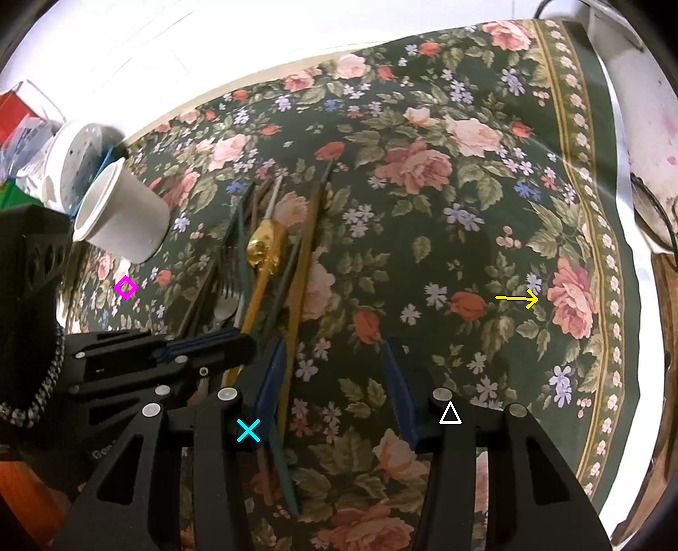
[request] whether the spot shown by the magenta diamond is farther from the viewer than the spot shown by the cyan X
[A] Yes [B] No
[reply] A
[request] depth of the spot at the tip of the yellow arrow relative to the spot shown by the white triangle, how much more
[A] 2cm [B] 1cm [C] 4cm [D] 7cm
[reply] D
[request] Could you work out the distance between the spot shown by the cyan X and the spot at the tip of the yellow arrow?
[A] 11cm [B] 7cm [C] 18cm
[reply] C
